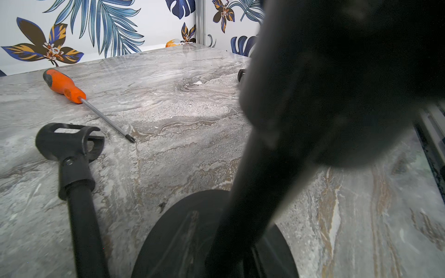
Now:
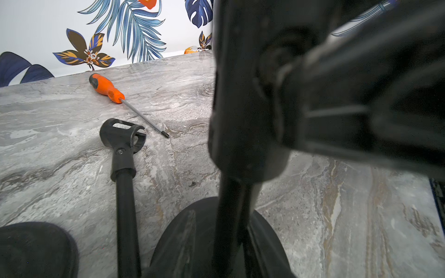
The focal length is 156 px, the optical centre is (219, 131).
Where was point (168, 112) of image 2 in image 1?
[138, 112]
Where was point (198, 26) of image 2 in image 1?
[179, 17]
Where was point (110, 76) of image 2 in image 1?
[75, 72]
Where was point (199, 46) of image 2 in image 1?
[182, 39]
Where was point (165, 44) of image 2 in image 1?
[142, 36]
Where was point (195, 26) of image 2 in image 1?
[176, 17]
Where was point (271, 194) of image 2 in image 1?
hidden
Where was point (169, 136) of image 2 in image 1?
[135, 140]
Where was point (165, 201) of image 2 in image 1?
[118, 229]
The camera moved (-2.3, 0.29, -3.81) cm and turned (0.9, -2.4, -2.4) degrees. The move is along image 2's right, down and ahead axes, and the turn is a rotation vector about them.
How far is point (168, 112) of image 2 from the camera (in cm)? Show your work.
Same point in image 1: (138, 112)
Lens distortion: small
Corrected for the turn = (138, 112) rotated by (-0.9, 2.4, 2.4) degrees = (147, 112)
Disparity in x = 147 − 168 = -21 px
Pixels from centre = 147 − 219 = -72 px
Depth = (focal length × move right − pixels from centre × move ahead) ÷ disparity = (156 × (-2.3) − (-72) × (-3.81)) ÷ (-21) = (-358.8 − 274.32) ÷ (-21) = -633.12 ÷ (-21) = 30.1 cm
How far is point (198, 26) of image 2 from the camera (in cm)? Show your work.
Same point in image 1: (179, 17)
Lens distortion: small, but non-square pixels can throw off triangulation
Estimated depth ≈ 63.7 cm
